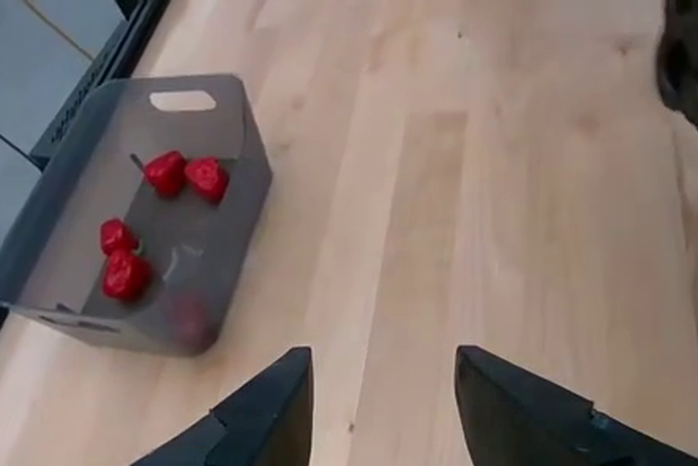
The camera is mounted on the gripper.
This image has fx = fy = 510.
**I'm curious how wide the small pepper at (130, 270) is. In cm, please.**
3.3 cm

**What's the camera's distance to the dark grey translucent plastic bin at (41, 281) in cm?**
35.9 cm

